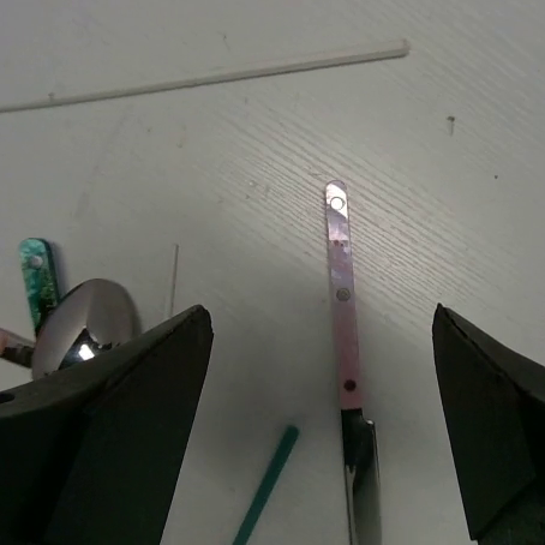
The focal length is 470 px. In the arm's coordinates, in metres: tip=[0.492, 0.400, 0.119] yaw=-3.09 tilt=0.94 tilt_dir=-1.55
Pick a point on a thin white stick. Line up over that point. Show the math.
Thin white stick: pixel (186, 83)
Going straight down, the gripper lands at: (321, 305)
Gap right in the picture ≈ -0.068 m
Gap up in the picture ≈ 0.110 m
Picture right, in the arm's axes = (cos(yaw), sin(yaw)) = (cos(-3.09), sin(-3.09)) = (-0.999, -0.052)
Picture up, in the arm's axes = (-sin(yaw), cos(yaw)) = (0.052, -0.999)
Move = gap right × picture right + gap up × picture up = -0.068 × (-0.999, -0.052) + 0.110 × (0.052, -0.999) = (0.074, -0.106) m
Goal = tip + move = (0.492, 0.400) + (0.074, -0.106) = (0.566, 0.294) m
Length of the move = √(0.074² + (-0.106)²) = 0.129 m
Lined up before the move (within 0.02 m)? 0.129 ≥ 0.02, so no
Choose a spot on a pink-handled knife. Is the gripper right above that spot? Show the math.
Pink-handled knife: pixel (343, 317)
Going straight down, the gripper lands at: (321, 305)
Gap right in the picture ≈ 0.011 m
Gap up in the picture ≈ -0.007 m
Picture right, in the arm's axes = (cos(yaw), sin(yaw)) = (cos(-3.09), sin(-3.09)) = (-0.999, -0.052)
Picture up, in the arm's axes = (-sin(yaw), cos(yaw)) = (0.052, -0.999)
Move = gap right × picture right + gap up × picture up = 0.011 × (-0.999, -0.052) + (-0.007) × (0.052, -0.999) = (-0.011, 0.006) m
Goal = tip + move = (0.492, 0.400) + (-0.011, 0.006) = (0.481, 0.406) m
Length of the move = √((-0.011)² + 0.006²) = 0.013 m
Lined up (within 0.02 m)? 0.013 < 0.02, so yes
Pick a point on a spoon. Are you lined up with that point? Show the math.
Spoon: pixel (90, 330)
Going straight down, the gripper lands at: (321, 305)
Gap right in the picture ≈ -0.108 m
Gap up in the picture ≈ -0.012 m
Picture right, in the arm's axes = (cos(yaw), sin(yaw)) = (cos(-3.09), sin(-3.09)) = (-0.999, -0.052)
Picture up, in the arm's axes = (-sin(yaw), cos(yaw)) = (0.052, -0.999)
Move = gap right × picture right + gap up × picture up = -0.108 × (-0.999, -0.052) + (-0.012) × (0.052, -0.999) = (0.107, 0.018) m
Goal = tip + move = (0.492, 0.400) + (0.107, 0.018) = (0.599, 0.418) m
Length of the move = √(0.107² + 0.018²) = 0.109 m
Lined up (within 0.02 m)? 0.109 ≥ 0.02, so no
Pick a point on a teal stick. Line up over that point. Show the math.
Teal stick: pixel (264, 486)
Going straight down, the gripper lands at: (321, 305)
Gap right in the picture ≈ -0.029 m
Gap up in the picture ≈ -0.094 m
Picture right, in the arm's axes = (cos(yaw), sin(yaw)) = (cos(-3.09), sin(-3.09)) = (-0.999, -0.052)
Picture up, in the arm's axes = (-sin(yaw), cos(yaw)) = (0.052, -0.999)
Move = gap right × picture right + gap up × picture up = -0.029 × (-0.999, -0.052) + (-0.094) × (0.052, -0.999) = (0.024, 0.095) m
Goal = tip + move = (0.492, 0.400) + (0.024, 0.095) = (0.516, 0.495) m
Length of the move = √(0.024² + 0.095²) = 0.098 m
Lined up before the move (within 0.02 m)? 0.098 ≥ 0.02, so no
